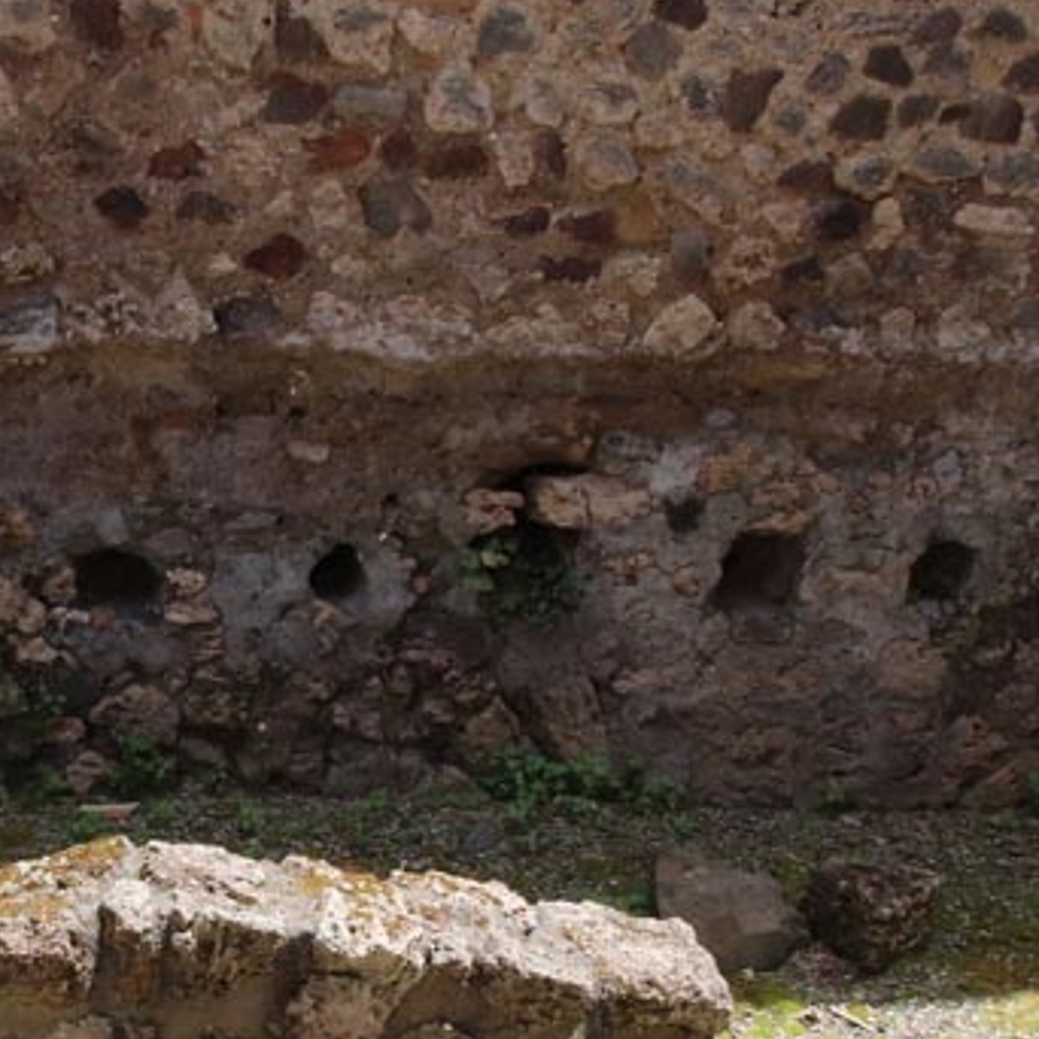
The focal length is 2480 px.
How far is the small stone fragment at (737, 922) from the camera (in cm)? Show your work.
Opposite edges: (664, 854), (783, 962)
True span ~ 37.5 cm
Span in the image = sqrt((783 - 664)**2 + (962 - 854)**2) = 161 px
Distance from the camera = focal length * true span / span in the image = 2480 * 37.5 / 161 = 577.6 cm
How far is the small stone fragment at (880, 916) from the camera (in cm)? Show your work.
Opposite edges: (802, 909), (940, 909)
True span ~ 32.0 cm
Span in the image = 940 - 802 = 138 px
Distance from the camera = focal length * true span / span in the image = 2480 * 32.0 / 138 = 575.1 cm
